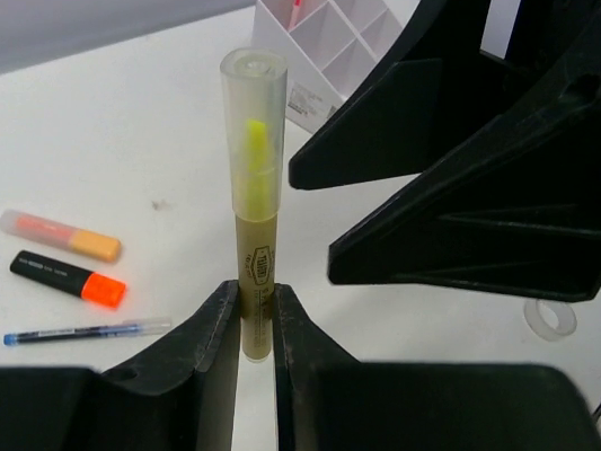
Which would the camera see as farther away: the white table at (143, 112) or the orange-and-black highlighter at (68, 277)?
white table
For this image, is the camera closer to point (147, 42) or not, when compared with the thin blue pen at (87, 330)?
No.
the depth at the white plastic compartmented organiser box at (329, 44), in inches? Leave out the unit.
23.0
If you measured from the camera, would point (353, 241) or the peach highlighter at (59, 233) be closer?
point (353, 241)
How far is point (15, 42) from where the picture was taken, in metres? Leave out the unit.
0.534
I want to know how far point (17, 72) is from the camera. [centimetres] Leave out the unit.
51.9
